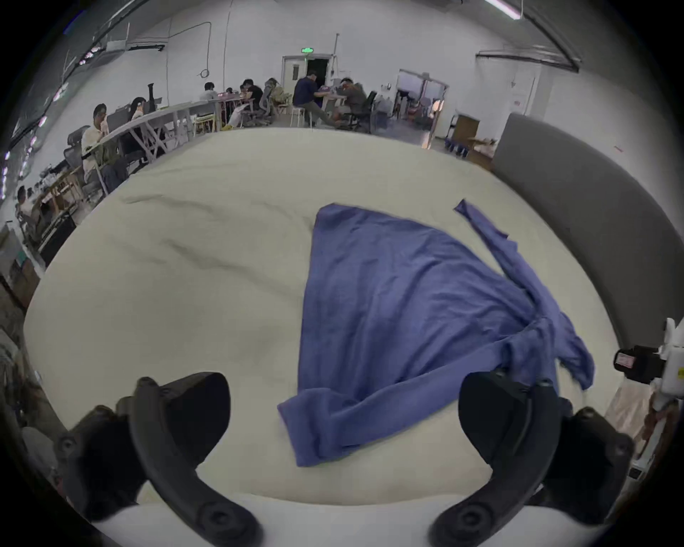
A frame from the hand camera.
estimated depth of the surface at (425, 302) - 0.251 meters
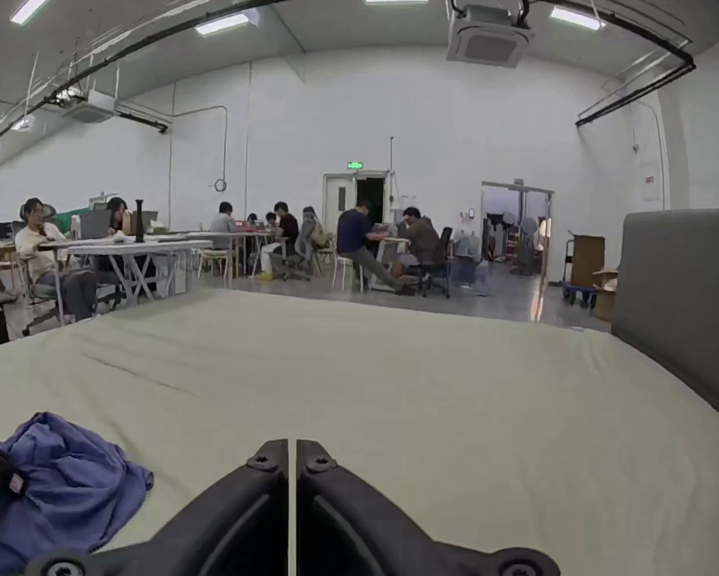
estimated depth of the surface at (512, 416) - 0.546 meters
